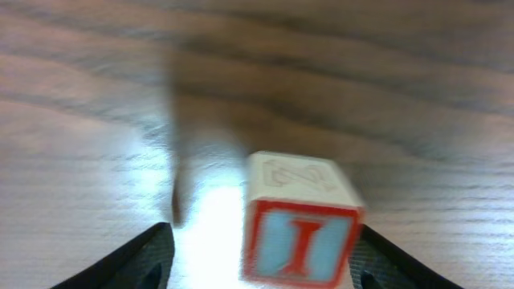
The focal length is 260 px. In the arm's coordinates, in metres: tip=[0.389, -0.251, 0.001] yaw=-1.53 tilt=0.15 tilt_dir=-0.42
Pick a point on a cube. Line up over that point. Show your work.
Cube: at (303, 205)
Going straight down, the gripper lands at: (256, 237)
Gap right in the picture ≈ 0.011 m
Gap up in the picture ≈ 0.028 m
Picture right, in the arm's axes = (cos(yaw), sin(yaw)) = (cos(-1.53), sin(-1.53)) = (0.041, -0.999)
Picture up, in the arm's axes = (-sin(yaw), cos(yaw)) = (0.999, 0.041)
Move = gap right × picture right + gap up × picture up = 0.011 × (0.041, -0.999) + 0.028 × (0.999, 0.041) = (0.028, -0.010) m
Goal = tip + move = (0.389, -0.251) + (0.028, -0.010) = (0.417, -0.261) m
Length of the move = √(0.028² + (-0.010)²) = 0.030 m
Lined up to begin with (within 0.02 m)? 0.030 ≥ 0.02, so no
